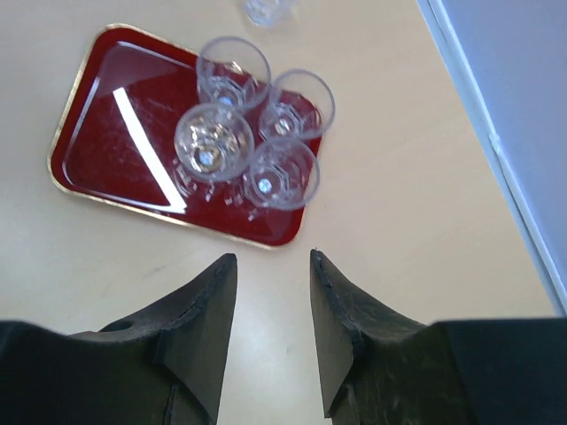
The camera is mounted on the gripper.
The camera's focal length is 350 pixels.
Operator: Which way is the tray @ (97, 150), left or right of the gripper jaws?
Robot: left
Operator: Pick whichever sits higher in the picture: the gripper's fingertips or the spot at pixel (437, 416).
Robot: the gripper's fingertips
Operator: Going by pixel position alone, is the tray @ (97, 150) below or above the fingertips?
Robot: above
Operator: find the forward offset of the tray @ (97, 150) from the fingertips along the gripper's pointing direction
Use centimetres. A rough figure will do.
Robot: ~17 cm
